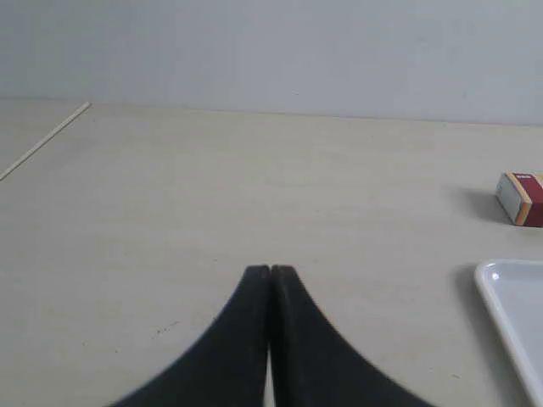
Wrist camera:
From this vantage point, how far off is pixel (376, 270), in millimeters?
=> approx. 378 millimeters
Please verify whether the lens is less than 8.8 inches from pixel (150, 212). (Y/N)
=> N
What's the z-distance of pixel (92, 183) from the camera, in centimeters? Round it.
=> approx. 50 centimeters
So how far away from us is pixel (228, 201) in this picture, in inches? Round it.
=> approx. 18 inches
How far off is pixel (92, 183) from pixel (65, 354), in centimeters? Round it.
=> approx. 24 centimeters
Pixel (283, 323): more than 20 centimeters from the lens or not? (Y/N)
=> N
